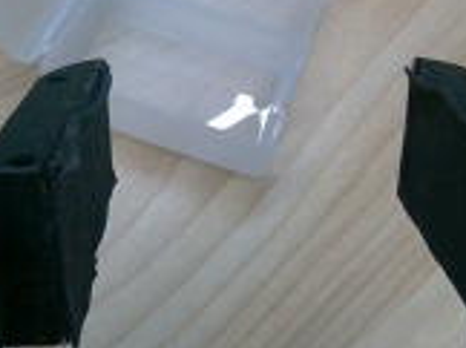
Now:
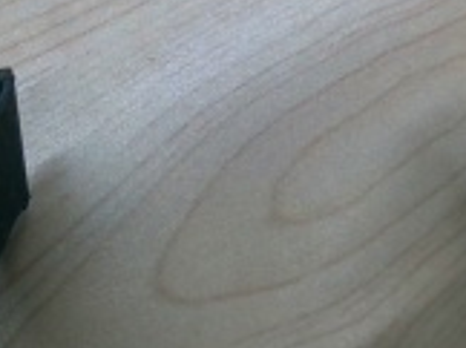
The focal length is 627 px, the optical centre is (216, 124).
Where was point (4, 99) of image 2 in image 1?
on the gripper
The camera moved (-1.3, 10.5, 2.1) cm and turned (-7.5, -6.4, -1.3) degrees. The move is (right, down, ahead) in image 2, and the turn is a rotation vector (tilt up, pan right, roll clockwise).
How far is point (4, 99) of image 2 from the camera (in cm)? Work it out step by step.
Match in image 1: it moves with the camera, so can't triangulate
Depth ≈ 8.6 cm
